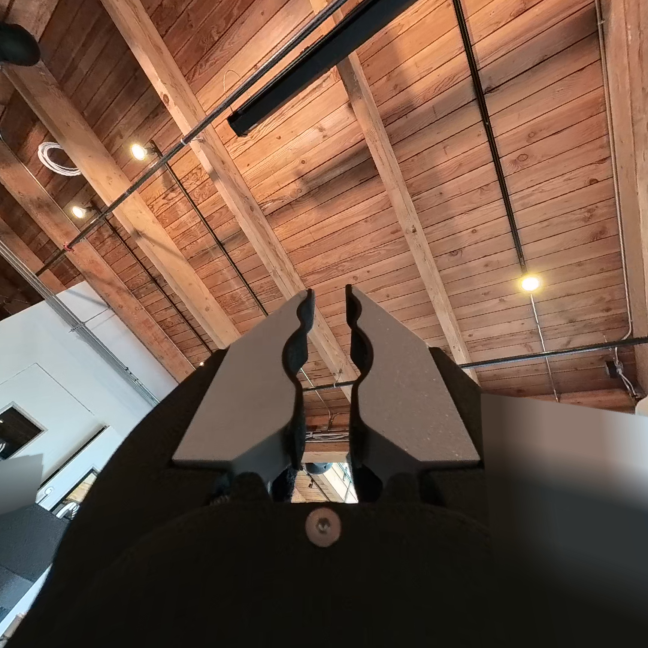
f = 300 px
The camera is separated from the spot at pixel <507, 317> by 2.52 m.
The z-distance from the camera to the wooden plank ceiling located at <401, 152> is 2.09 m.
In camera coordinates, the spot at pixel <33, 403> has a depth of 3.58 m.
